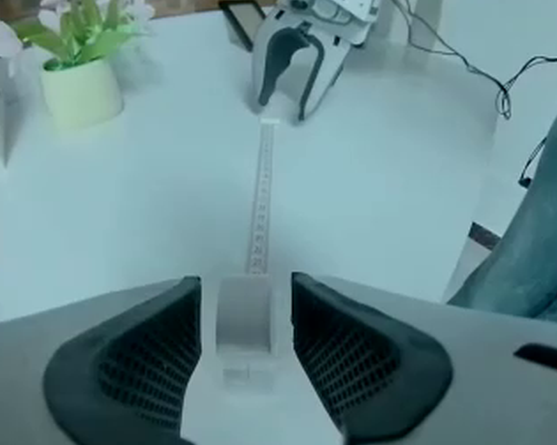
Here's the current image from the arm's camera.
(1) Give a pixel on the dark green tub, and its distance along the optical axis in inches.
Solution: not in the image
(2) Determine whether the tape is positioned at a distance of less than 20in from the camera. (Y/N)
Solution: Y
